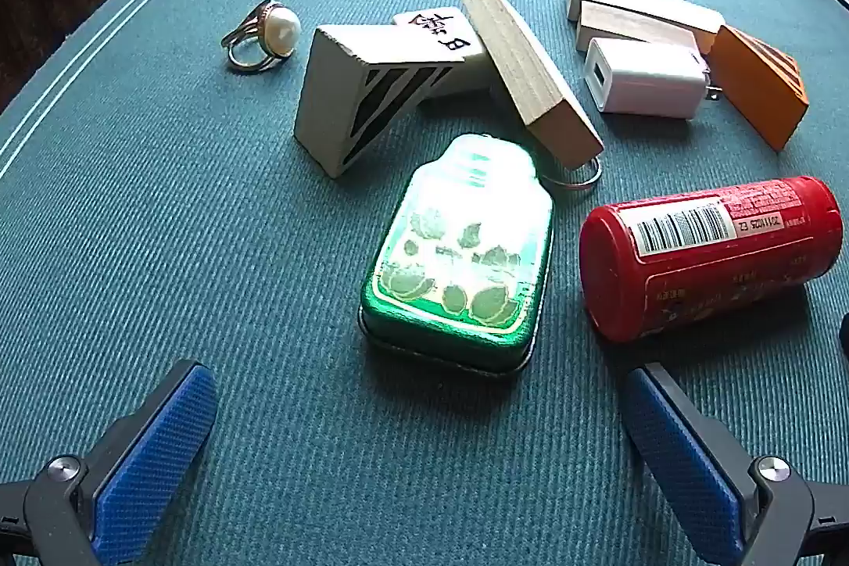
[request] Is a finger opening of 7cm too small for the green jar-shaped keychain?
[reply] No
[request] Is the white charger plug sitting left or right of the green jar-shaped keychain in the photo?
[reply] right
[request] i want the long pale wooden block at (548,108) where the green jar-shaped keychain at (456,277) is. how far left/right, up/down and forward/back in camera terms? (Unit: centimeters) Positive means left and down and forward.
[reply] 2.8, 4.5, -2.1
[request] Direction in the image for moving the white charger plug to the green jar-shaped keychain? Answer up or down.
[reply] down
